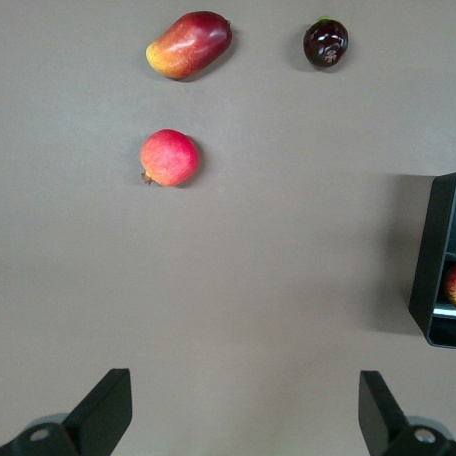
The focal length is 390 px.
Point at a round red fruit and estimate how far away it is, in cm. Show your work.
Pixel: (170, 158)
Opposite edges: (140, 158), (199, 158)
Size in pixels = 199 - 140 = 59 px
Physical size: about 8.1 cm
Depth = focal length * physical size / size in pixels = 390 * 8.1 / 59 = 53.5 cm
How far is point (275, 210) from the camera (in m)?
0.604
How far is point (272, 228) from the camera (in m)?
0.608
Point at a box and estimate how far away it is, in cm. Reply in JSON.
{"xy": [425, 280], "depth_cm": 56.6}
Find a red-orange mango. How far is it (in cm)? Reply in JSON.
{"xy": [188, 43], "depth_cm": 51.4}
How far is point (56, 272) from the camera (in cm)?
62.8
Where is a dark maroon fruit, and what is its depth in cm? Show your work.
Pixel: (325, 41)
Opposite edges: (310, 27), (340, 57)
Size in pixels = sqrt((340 - 310)^2 + (57 - 27)^2) = 42 px
Physical size: about 5.7 cm
Depth = focal length * physical size / size in pixels = 390 * 5.7 / 42 = 52.9 cm
